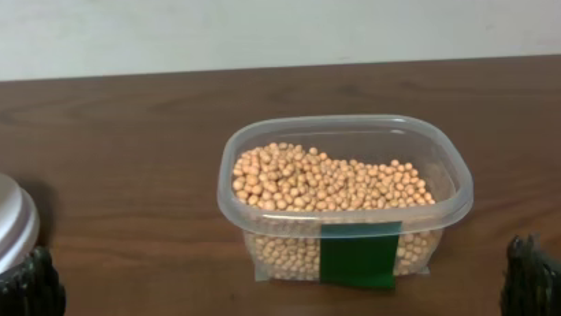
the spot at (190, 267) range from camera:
12.6 inches
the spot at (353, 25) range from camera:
22.8 inches
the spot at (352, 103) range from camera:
20.1 inches
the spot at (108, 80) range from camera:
23.7 inches
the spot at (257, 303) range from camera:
11.5 inches
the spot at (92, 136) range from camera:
18.9 inches
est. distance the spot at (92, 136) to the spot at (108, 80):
5.9 inches
